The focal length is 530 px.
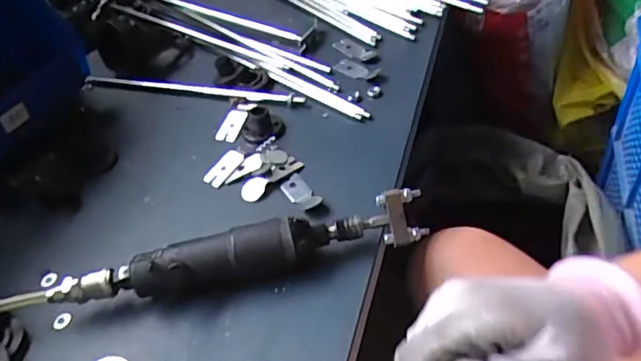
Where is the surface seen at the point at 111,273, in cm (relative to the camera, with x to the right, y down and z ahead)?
(-15.9, 7.0, 40.5)

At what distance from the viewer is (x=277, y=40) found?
684 millimetres

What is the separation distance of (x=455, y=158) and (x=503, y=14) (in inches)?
9.64

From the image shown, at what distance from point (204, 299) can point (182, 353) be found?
1.63 inches

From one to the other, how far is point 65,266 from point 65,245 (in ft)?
0.068

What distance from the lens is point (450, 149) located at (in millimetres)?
812

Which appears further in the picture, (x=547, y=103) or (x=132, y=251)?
(x=547, y=103)

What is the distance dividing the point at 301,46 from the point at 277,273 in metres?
0.344

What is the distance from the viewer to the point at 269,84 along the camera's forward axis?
612 mm

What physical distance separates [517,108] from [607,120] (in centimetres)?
16.7

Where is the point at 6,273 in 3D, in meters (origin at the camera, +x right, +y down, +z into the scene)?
(-0.283, 0.084, 0.481)

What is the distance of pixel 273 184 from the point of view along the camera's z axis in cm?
49.1

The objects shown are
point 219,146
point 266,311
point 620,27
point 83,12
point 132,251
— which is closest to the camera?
point 266,311

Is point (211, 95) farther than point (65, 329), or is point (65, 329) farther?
point (211, 95)

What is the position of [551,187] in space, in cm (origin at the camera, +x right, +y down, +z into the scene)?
(32.7, 1.0, 75.6)

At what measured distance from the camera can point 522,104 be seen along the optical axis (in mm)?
962

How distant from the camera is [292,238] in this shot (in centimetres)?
40.0

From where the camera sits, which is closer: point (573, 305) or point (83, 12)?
point (573, 305)

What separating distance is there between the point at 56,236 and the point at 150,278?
0.557 feet

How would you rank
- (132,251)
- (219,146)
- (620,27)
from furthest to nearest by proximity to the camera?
(620,27) > (219,146) > (132,251)

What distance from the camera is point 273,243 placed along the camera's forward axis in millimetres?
402

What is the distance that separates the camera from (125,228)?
49.8 centimetres

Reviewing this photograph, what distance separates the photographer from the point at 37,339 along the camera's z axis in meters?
0.413
